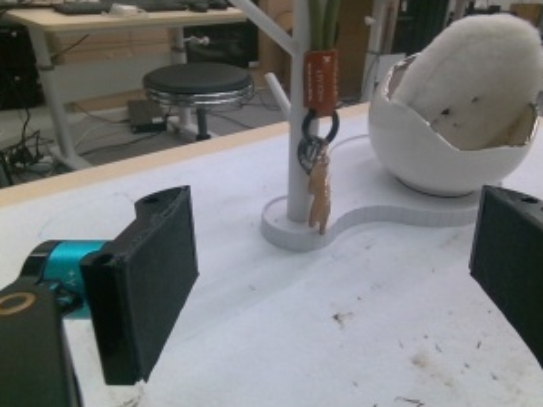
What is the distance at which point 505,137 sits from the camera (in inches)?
12.84

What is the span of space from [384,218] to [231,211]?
0.414ft

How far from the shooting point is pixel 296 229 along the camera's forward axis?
0.286 meters

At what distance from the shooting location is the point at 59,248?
8.4cm

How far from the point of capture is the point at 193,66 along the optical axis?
125.8cm

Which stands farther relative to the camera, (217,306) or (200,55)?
(200,55)

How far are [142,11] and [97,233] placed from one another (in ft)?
4.490

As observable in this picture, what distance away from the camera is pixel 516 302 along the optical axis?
0.278 feet

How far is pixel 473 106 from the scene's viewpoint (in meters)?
0.310

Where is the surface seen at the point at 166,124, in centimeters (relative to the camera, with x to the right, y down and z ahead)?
(-55.6, -42.1, 214.9)

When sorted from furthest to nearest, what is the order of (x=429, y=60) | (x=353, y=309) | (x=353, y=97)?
1. (x=353, y=97)
2. (x=429, y=60)
3. (x=353, y=309)

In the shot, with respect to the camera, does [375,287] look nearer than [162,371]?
No

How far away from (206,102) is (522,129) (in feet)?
2.883

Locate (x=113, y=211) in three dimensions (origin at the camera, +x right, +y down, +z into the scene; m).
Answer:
(-0.127, 0.007, 0.328)

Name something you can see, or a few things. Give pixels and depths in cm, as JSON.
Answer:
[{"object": "white branch stand", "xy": [302, 99], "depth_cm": 25.3}]

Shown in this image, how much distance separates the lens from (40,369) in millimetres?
51

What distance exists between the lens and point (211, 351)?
213 mm

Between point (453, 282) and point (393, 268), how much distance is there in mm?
41
